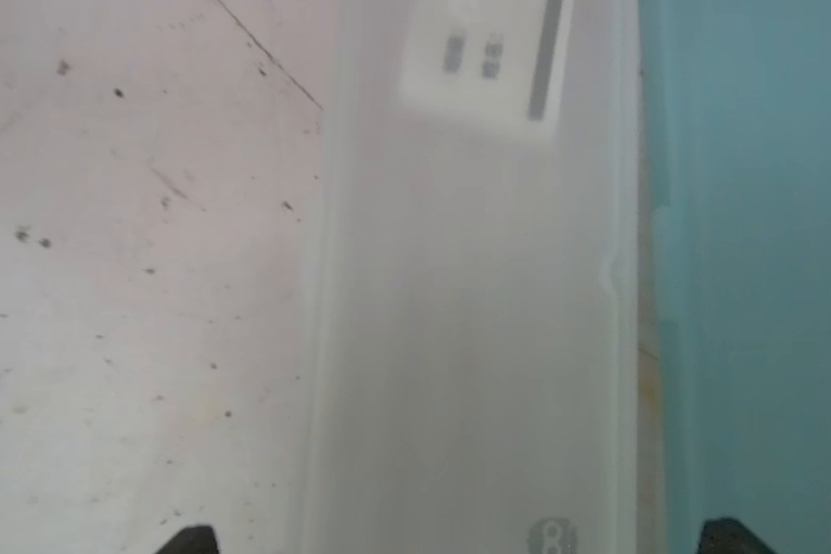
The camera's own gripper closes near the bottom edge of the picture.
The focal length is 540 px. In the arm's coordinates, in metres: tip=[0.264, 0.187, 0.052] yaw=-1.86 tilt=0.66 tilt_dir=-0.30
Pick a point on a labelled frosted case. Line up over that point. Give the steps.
Labelled frosted case: at (462, 530)
Going straight down, the gripper lands at: (453, 499)
Gap right in the image ≈ 0.003 m
Gap up in the image ≈ -0.006 m
Image right, in the arm's axes = (cos(yaw), sin(yaw)) = (cos(-1.86), sin(-1.86)) = (-0.285, -0.958)
Image up, in the arm's axes = (-sin(yaw), cos(yaw)) = (0.958, -0.285)
Move = gap right × image right + gap up × image up = 0.003 × (-0.285, -0.958) + (-0.006) × (0.958, -0.285) = (-0.007, -0.001) m
Goal = tip + move = (0.264, 0.187) + (-0.007, -0.001) = (0.257, 0.186) m
Distance to move = √((-0.007)² + (-0.001)²) = 0.007 m
Lined up to begin with (within 0.02 m)? 0.007 < 0.02, so yes
